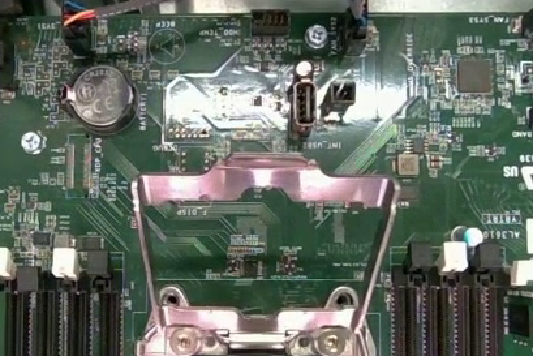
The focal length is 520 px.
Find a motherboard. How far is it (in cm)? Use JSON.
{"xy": [434, 175], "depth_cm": 16.8}
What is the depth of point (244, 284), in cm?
16.8
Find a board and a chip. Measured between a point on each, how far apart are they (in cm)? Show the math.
Board: at (448, 84), depth ≈ 17.0 cm
Chip: at (472, 71), depth ≈ 17.0 cm
Gap in the image plane ≈ 0.9 cm
Depth gap = 17.0 - 17.0 = 0.0 cm
Total distance = √(gap in the image plane² + depth gap²) = √(0.9² + 0.0²) = 0.9 cm
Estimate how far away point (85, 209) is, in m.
0.171
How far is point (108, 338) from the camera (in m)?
0.165
